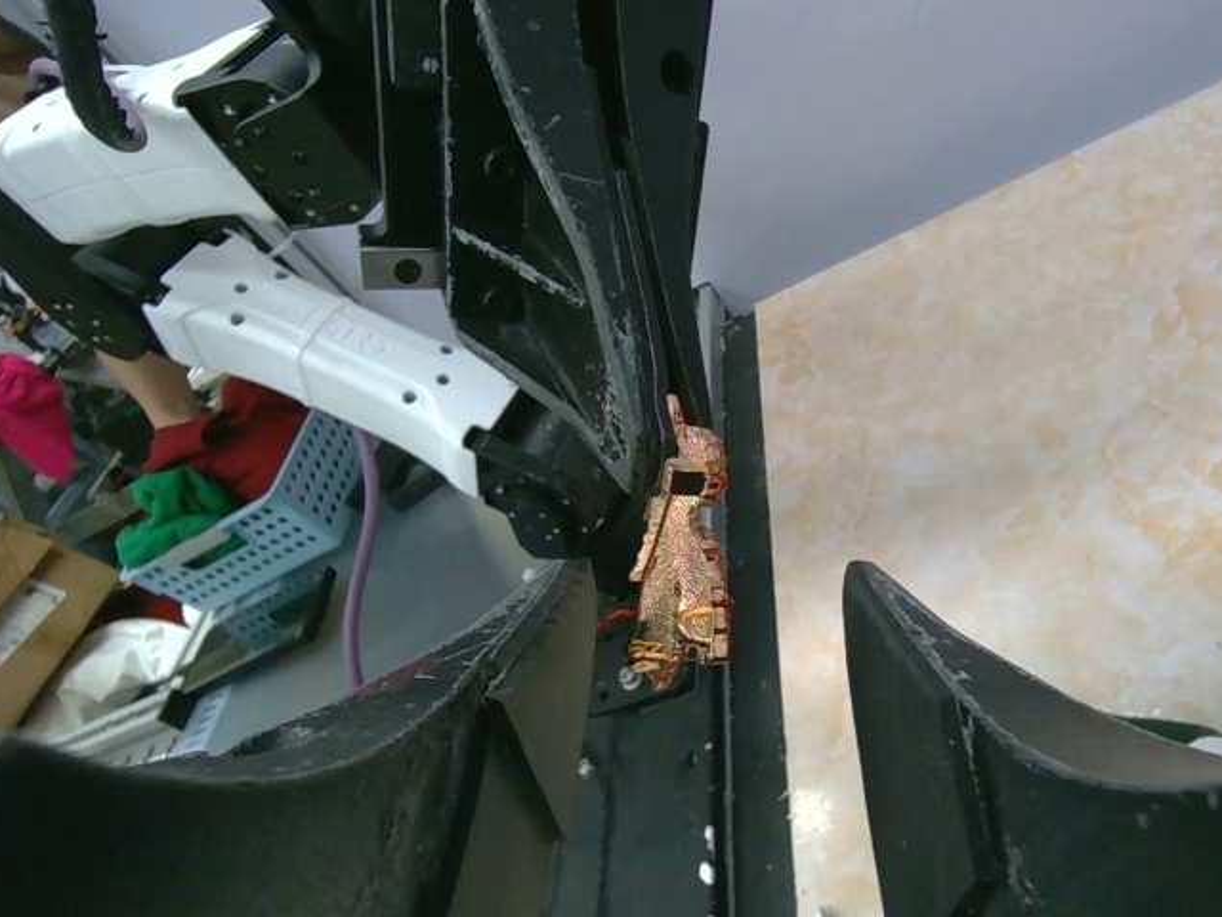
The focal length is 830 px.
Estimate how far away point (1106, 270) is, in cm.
50.7
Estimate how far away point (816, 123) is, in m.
0.646
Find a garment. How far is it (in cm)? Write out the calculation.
Position in the image: (12, 400)
Edge pixels: (5, 445), (41, 367)
Size in the image = sqrt((41 - 5)**2 + (445 - 367)**2) = 86 px
Physical size ~ 25.7 cm
Depth = focal length * physical size / size in the image = 830 * 25.7 / 86 = 248.0 cm
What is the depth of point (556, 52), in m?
0.149
